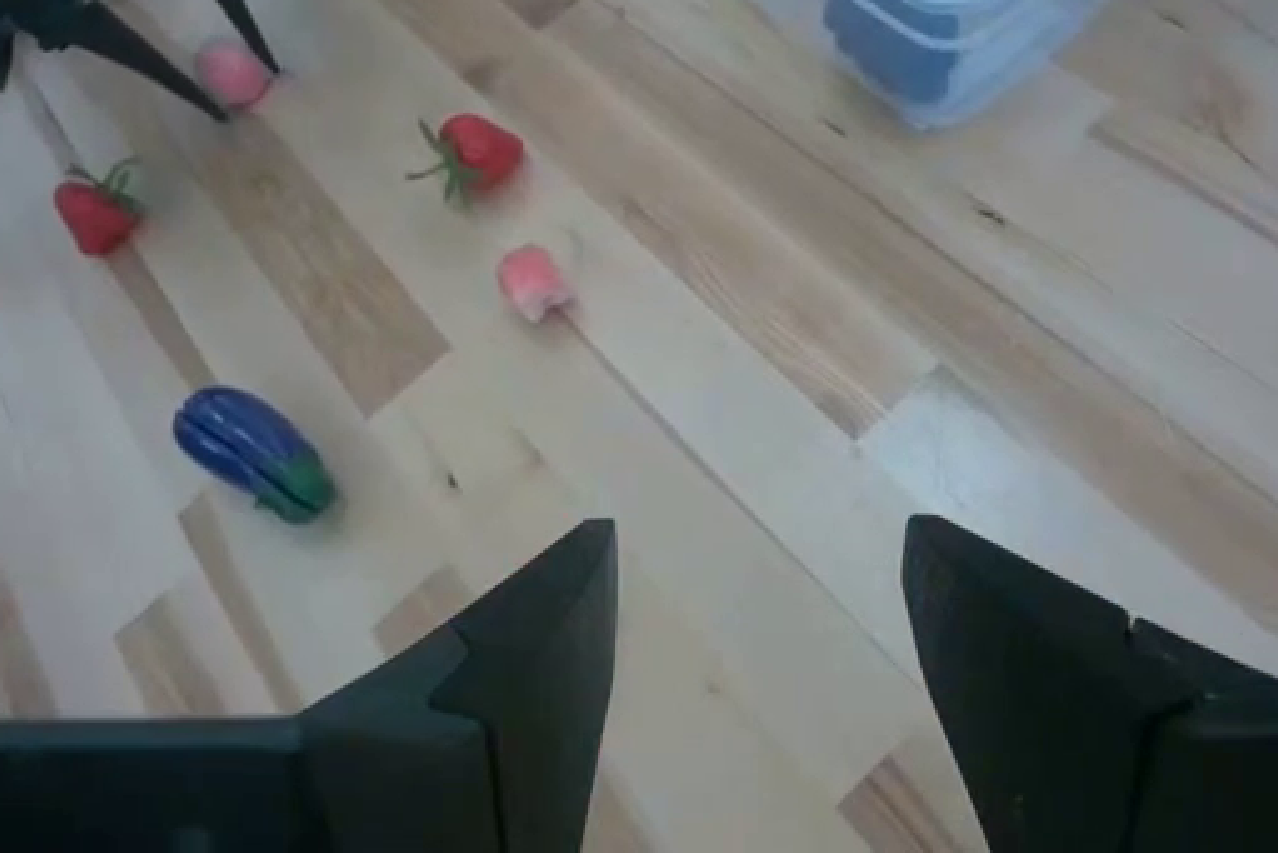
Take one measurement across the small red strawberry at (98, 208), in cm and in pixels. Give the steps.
Actual size ≈ 3.6 cm
Edge pixels: (93, 177), (106, 254)
Size in the image = √((106 − 93)² + (254 − 177)²) = 78 px
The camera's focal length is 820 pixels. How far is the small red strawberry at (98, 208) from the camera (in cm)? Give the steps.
Distance = focal length × actual size / size in the image = 820 × 3.6 / 78 = 37.8 cm
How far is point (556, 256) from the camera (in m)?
0.348
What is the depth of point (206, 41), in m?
0.455
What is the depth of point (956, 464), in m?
0.279
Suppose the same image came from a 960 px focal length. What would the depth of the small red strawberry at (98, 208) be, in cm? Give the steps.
Distance = focal length × actual size / size in the image = 960 × 3.6 / 78 = 44.3 cm
